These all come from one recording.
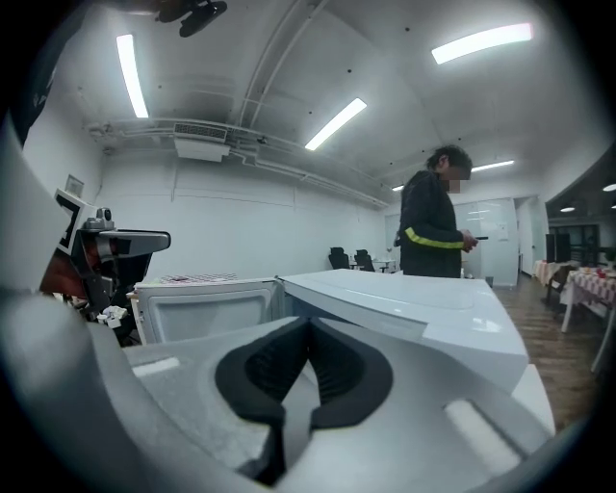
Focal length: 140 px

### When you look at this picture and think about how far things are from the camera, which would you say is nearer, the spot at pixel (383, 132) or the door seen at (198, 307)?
The door seen at (198, 307).

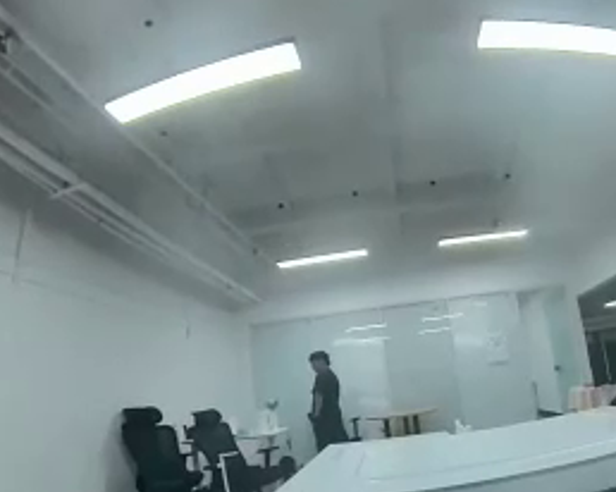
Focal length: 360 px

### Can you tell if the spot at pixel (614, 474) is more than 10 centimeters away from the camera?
Yes.

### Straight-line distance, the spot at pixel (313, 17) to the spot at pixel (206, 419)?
370 centimeters.

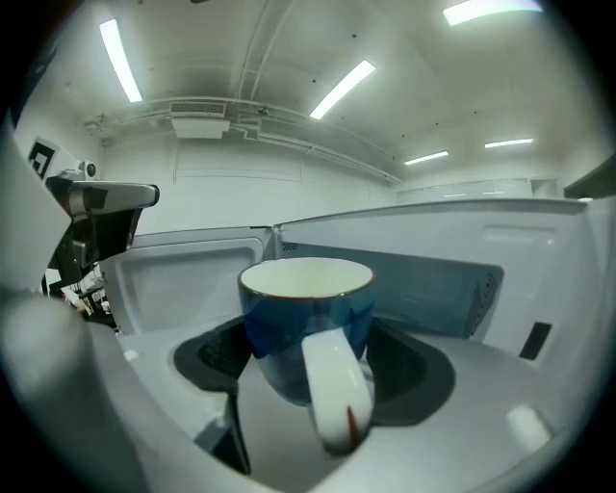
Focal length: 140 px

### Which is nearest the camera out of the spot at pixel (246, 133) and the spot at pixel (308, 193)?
The spot at pixel (246, 133).

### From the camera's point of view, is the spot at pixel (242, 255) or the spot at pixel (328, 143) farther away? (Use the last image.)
The spot at pixel (328, 143).

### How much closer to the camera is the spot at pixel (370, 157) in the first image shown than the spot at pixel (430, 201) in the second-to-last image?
153 centimeters.

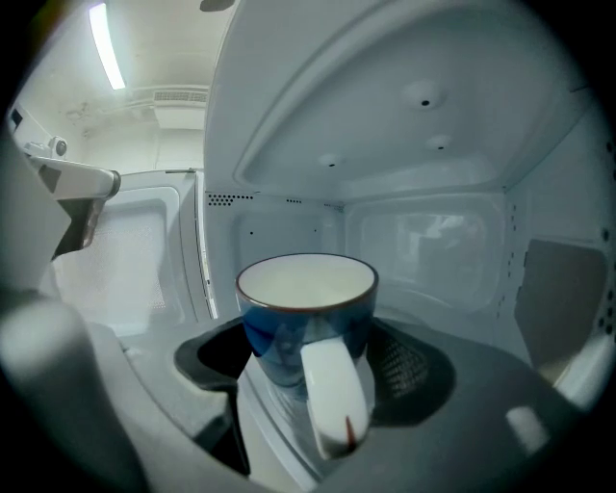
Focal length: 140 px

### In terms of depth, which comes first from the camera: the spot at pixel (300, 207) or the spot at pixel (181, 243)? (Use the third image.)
The spot at pixel (181, 243).

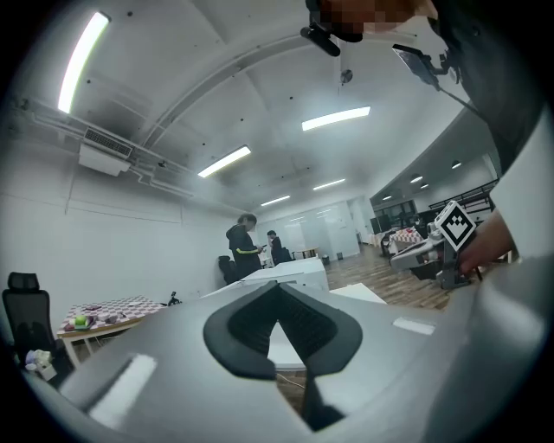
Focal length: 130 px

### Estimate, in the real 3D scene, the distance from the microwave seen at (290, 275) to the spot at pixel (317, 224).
560 centimeters.

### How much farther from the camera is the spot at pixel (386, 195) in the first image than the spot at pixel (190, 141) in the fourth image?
353 centimeters.

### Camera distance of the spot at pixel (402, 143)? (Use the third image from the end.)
369 centimeters.

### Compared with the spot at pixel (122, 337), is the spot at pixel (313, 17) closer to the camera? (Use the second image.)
Yes.

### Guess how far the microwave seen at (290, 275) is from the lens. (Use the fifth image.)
61 centimeters.

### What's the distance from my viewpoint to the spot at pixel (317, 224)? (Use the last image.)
592 centimeters.

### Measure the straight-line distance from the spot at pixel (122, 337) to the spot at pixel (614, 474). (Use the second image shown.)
429 centimeters.

